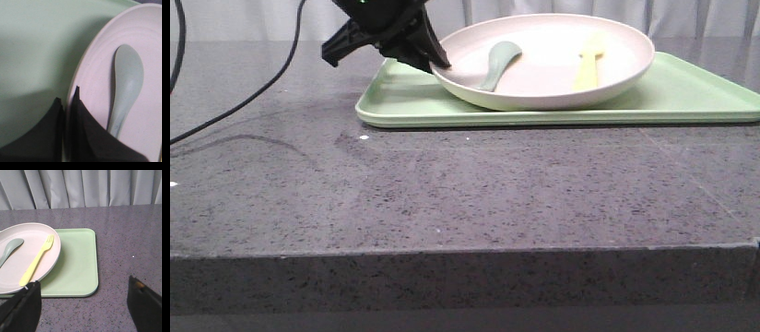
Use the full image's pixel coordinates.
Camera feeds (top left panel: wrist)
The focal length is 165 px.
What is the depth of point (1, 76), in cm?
13.0
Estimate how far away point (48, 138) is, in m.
0.070
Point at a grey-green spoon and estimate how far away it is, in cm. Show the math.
Pixel: (127, 81)
Edges: (123, 124), (131, 46)
Apparent size = sqrt((131 - 123)^2 + (124 - 46)^2) = 78 px
True size ≈ 8.6 cm
Depth = focal length * true size / apparent size = 165 * 8.6 / 78 = 18.2 cm
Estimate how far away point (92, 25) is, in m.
0.201
